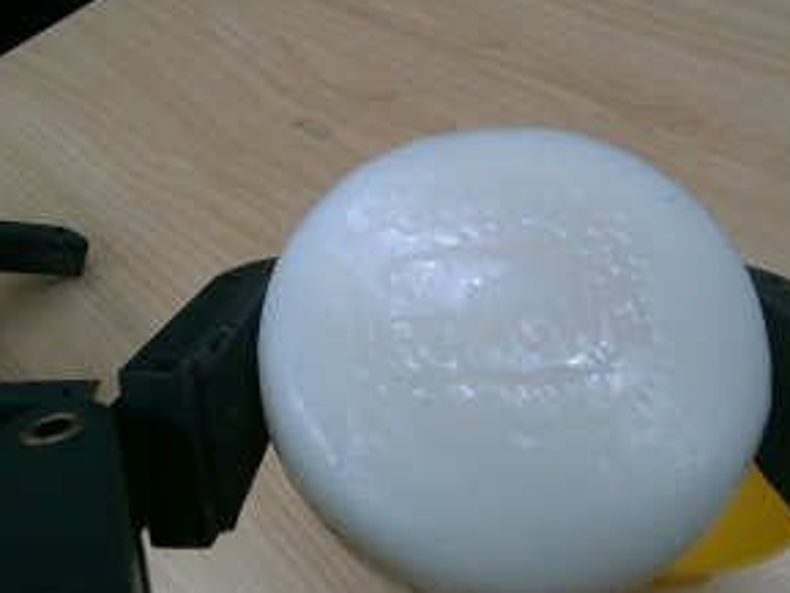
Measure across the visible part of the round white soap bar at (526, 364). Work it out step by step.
Real size ≈ 6.2 cm
Opposite edges: (261, 364), (766, 364)
Apparent size = 766 - 261 = 505 px
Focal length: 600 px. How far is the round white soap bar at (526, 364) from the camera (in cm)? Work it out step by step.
Depth = focal length × real size / apparent size = 600 × 6.2 / 505 = 7.4 cm
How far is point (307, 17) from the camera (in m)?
0.354
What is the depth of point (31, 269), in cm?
25.1
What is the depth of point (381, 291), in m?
0.073
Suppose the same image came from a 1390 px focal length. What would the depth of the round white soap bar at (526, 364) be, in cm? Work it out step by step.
Depth = focal length × real size / apparent size = 1390 × 6.2 / 505 = 17.1 cm
